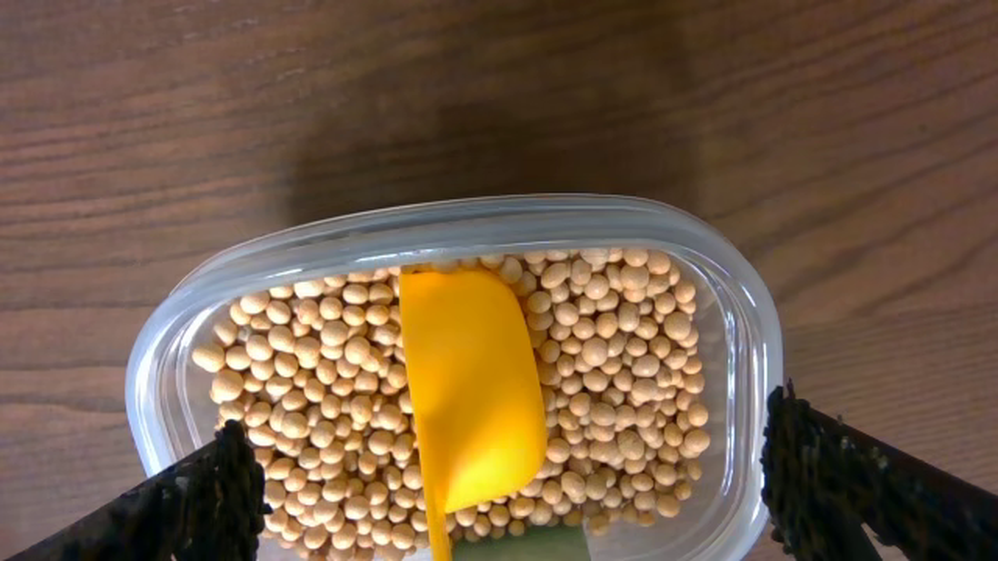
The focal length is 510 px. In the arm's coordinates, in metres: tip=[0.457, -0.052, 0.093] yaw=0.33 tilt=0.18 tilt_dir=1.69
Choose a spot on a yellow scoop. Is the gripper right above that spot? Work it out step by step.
Yellow scoop: at (470, 356)
Going straight down, the gripper lands at: (489, 384)
Gap right in the image ~ -0.005 m
Gap up in the image ~ 0.007 m
Image right, in the arm's axes = (cos(yaw), sin(yaw)) = (cos(0.33), sin(0.33)) = (0.946, 0.324)
Image up, in the arm's axes = (-sin(yaw), cos(yaw)) = (-0.324, 0.946)
Move = gap right * image right + gap up * image up = -0.005 * (0.946, 0.324) + 0.007 * (-0.324, 0.946) = (-0.007, 0.005) m
Goal = tip + move = (0.457, -0.052) + (-0.007, 0.005) = (0.450, -0.047) m
Distance to move = sqrt((-0.007)**2 + 0.005**2) = 0.009 m
Lined up (within 0.02 m)? 0.009 < 0.02, so yes
